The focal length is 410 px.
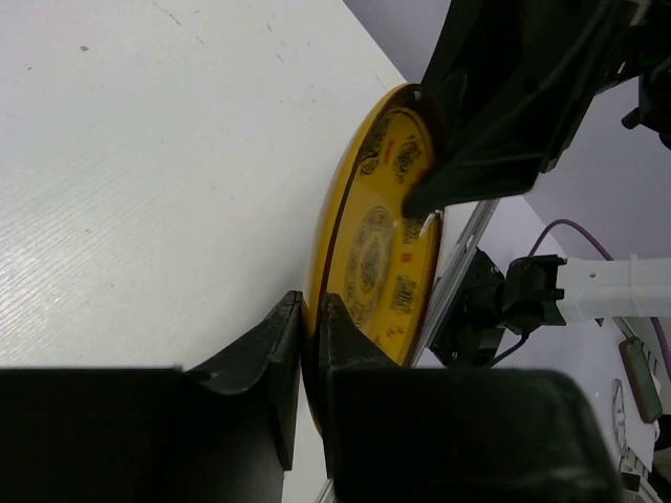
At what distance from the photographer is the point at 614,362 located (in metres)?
0.820

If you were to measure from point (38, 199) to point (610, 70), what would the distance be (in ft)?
1.384

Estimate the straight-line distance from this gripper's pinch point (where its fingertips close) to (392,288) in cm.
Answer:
8.1

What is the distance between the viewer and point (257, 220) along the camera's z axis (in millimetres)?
460

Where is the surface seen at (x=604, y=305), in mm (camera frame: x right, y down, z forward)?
(304, 55, 448)

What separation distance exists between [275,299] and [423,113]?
0.996ft

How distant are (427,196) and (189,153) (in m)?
0.311

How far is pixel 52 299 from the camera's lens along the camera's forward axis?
0.338m

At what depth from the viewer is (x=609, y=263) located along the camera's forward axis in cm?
46.1

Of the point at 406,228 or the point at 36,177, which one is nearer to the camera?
the point at 406,228

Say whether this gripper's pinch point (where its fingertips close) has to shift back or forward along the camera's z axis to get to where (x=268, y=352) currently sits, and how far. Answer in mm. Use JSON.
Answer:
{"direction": "back", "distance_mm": 61}

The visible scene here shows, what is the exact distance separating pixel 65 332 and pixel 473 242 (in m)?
0.560

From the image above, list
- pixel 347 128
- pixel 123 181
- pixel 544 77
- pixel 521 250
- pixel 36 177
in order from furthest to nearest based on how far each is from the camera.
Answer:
pixel 521 250 → pixel 347 128 → pixel 123 181 → pixel 36 177 → pixel 544 77

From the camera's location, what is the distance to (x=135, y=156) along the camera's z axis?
0.403 m

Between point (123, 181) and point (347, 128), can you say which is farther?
point (347, 128)

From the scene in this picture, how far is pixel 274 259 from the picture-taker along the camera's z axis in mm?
459

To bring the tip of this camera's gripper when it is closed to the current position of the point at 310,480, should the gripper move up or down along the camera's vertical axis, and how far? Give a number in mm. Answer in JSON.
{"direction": "down", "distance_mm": 215}

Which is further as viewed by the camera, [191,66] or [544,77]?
[191,66]

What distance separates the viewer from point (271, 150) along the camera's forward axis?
19.34 inches

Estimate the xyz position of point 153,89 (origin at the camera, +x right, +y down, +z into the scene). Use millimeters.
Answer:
(-183, -175, 429)

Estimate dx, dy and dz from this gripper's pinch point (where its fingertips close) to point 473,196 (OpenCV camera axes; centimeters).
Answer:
(8.4, -4.9, 7.3)

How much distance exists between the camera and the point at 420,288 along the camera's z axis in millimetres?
225

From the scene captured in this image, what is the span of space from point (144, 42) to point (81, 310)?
0.289 metres

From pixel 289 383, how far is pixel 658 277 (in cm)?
48.4

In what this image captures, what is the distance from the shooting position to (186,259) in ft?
1.328

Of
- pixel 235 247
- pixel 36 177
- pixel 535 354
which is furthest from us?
pixel 535 354

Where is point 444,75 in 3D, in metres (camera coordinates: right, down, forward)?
(0.059, -0.091, 0.208)
